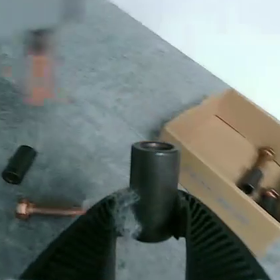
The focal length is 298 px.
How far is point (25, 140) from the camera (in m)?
0.299
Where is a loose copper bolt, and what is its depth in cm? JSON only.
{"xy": [48, 211], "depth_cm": 25.6}
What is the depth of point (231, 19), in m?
0.500
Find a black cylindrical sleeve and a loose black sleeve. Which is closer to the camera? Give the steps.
Black cylindrical sleeve: pixel (155, 188), depth ≈ 10.4 cm
Loose black sleeve: pixel (18, 164), depth ≈ 27.1 cm
Compare the depths: 10.4 < 27.1
Closer: black cylindrical sleeve
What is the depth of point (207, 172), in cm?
30.1
